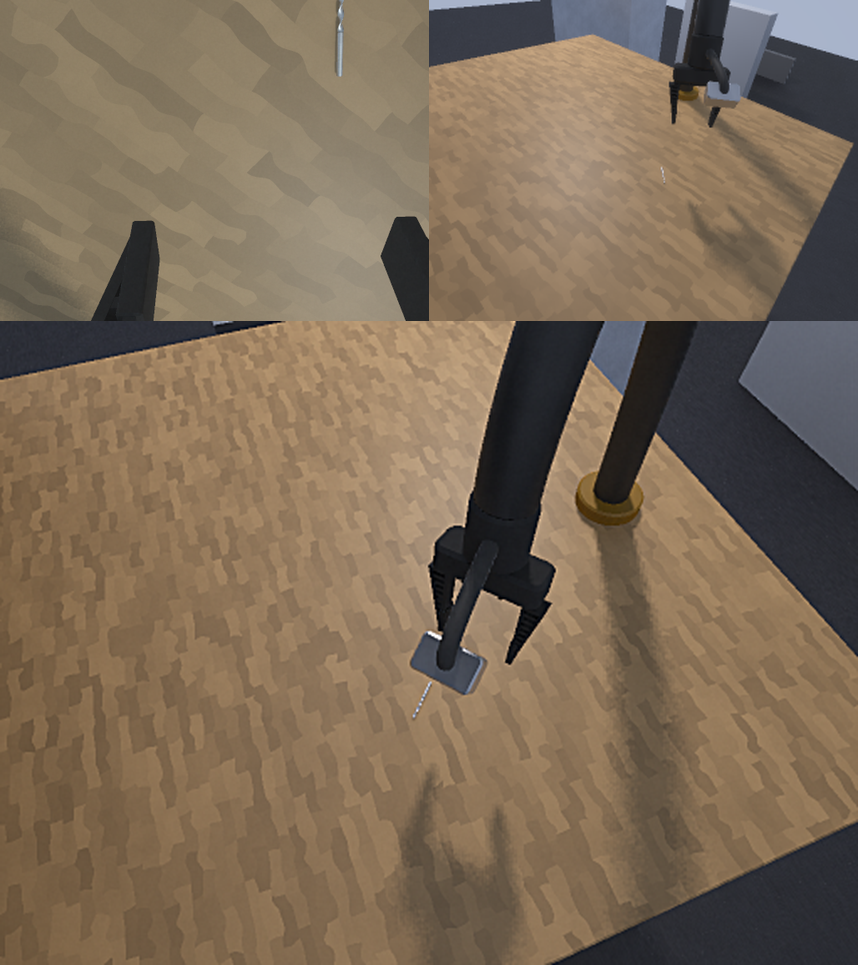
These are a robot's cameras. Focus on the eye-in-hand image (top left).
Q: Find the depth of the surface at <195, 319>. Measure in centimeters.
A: 30.0
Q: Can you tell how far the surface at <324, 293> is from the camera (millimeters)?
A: 285
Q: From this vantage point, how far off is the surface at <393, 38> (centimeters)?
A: 20.2
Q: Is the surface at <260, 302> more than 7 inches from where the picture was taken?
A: Yes
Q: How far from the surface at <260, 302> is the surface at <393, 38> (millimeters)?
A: 187
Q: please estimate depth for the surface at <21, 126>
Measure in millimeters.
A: 227
